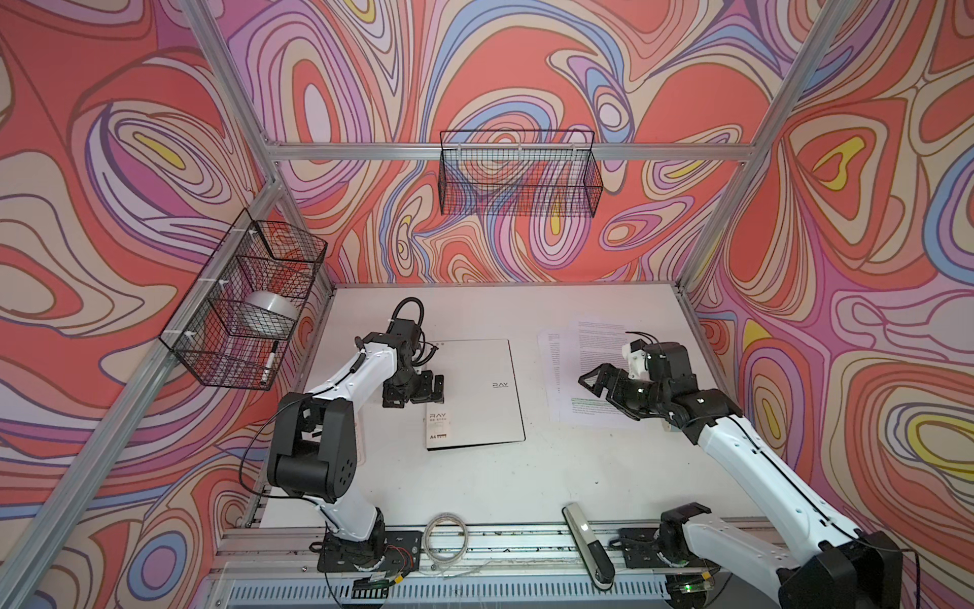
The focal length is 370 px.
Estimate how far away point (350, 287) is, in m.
1.267
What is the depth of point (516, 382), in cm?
99.9
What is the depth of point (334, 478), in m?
0.459
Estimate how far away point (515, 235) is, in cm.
114.9
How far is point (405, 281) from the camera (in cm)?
126.6
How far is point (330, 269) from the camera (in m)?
1.221
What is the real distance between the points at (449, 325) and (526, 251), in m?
0.343
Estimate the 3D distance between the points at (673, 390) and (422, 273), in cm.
87.1
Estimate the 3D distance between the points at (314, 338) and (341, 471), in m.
0.786
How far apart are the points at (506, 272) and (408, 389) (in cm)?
60.6
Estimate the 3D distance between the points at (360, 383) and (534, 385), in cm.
55.2
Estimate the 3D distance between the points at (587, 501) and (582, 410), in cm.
21.6
